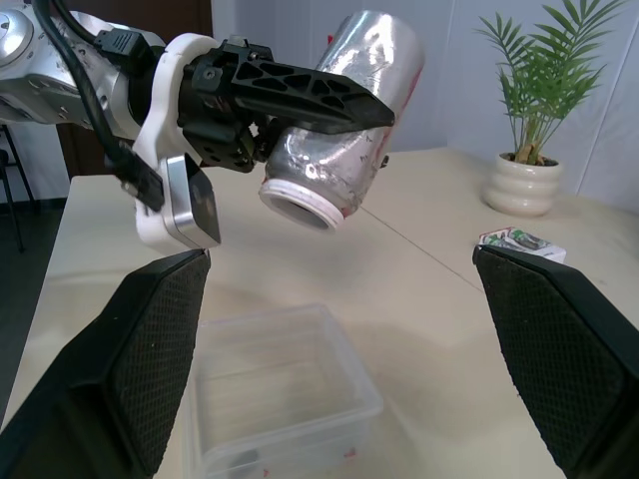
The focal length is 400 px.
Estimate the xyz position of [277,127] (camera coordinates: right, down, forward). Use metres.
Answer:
(-0.020, -0.059, 0.210)

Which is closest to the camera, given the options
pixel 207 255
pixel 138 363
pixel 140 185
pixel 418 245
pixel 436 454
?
pixel 138 363

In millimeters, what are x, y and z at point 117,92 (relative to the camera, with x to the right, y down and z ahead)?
(-105, -78, 207)

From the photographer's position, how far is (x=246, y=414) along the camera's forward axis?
262mm

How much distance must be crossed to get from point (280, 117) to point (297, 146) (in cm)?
2.0

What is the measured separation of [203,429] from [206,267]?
19.1 cm

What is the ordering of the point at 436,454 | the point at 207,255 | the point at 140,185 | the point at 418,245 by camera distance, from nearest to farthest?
the point at 207,255, the point at 140,185, the point at 436,454, the point at 418,245

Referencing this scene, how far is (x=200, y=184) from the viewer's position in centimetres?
20.0

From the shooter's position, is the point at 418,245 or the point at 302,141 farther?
the point at 418,245

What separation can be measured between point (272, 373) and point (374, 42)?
233 mm

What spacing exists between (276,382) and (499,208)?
1.629 ft

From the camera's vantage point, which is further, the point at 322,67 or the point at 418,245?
the point at 418,245

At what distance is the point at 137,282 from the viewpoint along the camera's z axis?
0.07m

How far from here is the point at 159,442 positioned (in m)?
0.07

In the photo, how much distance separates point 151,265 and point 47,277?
398mm

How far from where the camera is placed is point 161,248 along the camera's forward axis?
0.19 m

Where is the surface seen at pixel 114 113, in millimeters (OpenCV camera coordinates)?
(-108, -68, 210)

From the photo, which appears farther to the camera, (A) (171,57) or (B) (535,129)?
(B) (535,129)

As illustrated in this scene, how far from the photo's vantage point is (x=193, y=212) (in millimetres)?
184

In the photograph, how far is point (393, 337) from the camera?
34.0cm

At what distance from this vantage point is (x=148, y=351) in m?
0.07

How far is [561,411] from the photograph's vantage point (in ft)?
0.22

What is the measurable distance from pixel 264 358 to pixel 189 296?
0.24m
